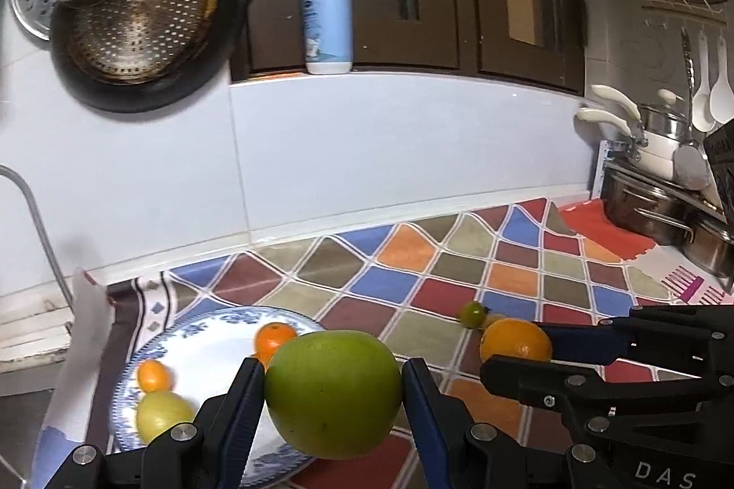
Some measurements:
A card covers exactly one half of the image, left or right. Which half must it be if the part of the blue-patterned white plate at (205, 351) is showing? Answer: right
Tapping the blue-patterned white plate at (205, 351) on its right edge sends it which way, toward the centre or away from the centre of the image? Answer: away from the centre
